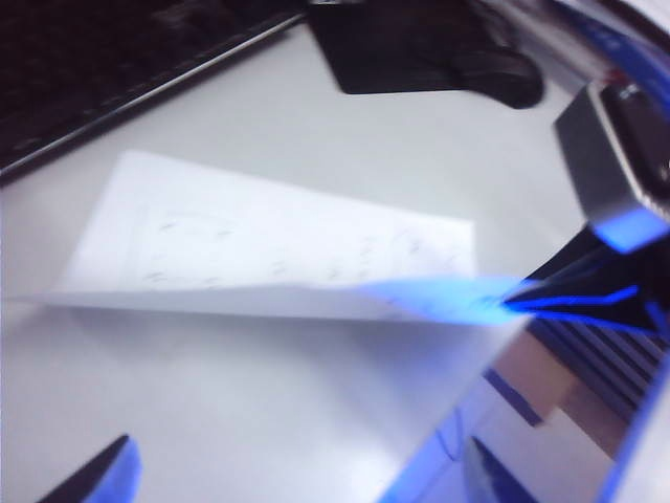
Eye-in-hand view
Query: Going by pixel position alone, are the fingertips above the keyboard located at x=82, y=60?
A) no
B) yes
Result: A) no
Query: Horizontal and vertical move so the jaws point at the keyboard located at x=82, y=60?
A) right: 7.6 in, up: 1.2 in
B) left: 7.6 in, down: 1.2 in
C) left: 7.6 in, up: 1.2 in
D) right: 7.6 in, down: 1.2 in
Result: C) left: 7.6 in, up: 1.2 in
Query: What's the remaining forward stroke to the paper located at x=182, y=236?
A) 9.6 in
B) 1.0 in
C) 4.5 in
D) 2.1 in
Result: A) 9.6 in
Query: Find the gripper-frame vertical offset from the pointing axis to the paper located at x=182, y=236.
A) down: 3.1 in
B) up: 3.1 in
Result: A) down: 3.1 in
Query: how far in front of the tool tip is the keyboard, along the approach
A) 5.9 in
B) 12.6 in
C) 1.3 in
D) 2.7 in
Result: B) 12.6 in
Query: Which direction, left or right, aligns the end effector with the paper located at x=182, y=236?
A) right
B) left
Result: B) left
